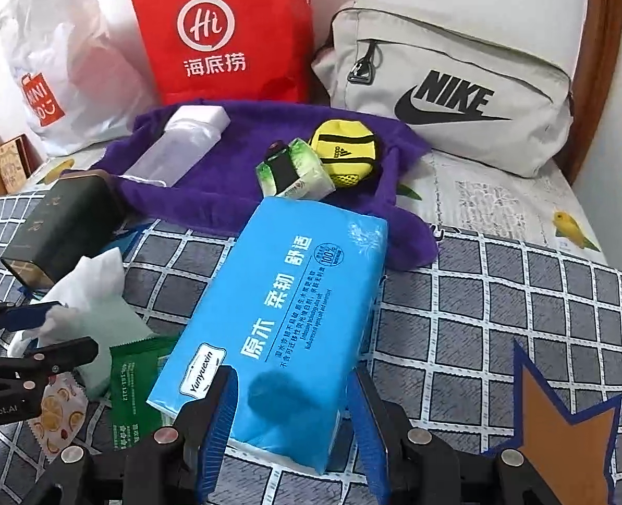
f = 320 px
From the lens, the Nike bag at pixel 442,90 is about 12.6 inches away.
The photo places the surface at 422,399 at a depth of 6.9 inches.
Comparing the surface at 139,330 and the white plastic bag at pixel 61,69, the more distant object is the white plastic bag at pixel 61,69.
